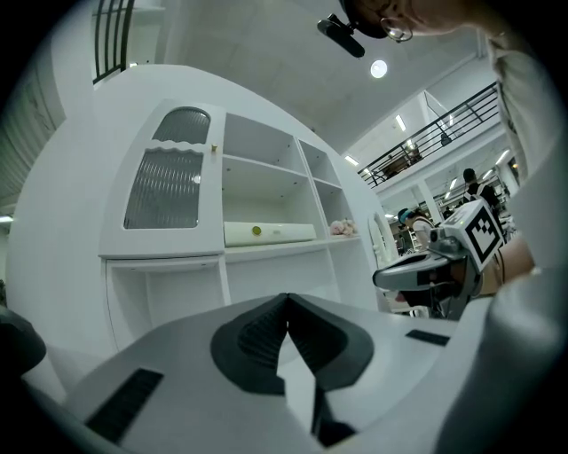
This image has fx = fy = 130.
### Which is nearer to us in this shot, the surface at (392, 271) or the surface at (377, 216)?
the surface at (392, 271)

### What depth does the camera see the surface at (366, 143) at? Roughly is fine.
174 inches

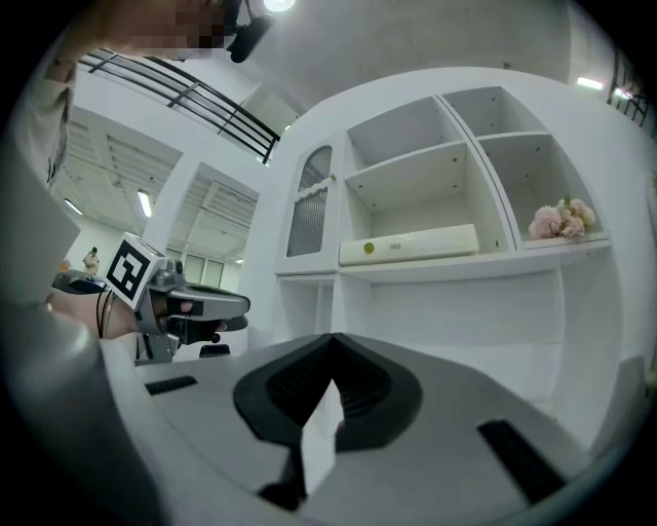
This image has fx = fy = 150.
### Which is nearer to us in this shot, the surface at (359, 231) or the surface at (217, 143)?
the surface at (359, 231)

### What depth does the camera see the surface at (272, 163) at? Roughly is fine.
71 inches

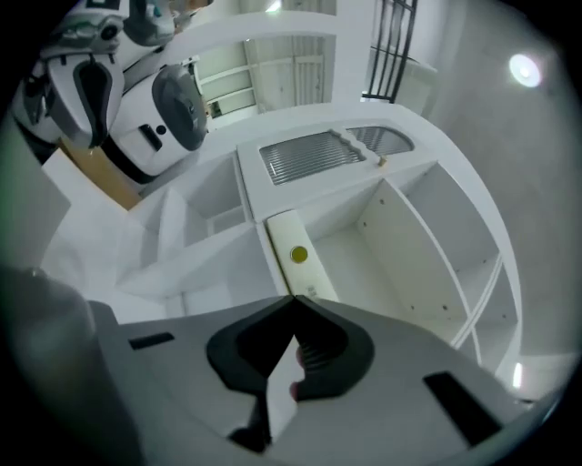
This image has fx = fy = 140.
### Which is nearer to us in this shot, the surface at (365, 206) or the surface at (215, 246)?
the surface at (215, 246)

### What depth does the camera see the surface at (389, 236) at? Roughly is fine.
13 inches

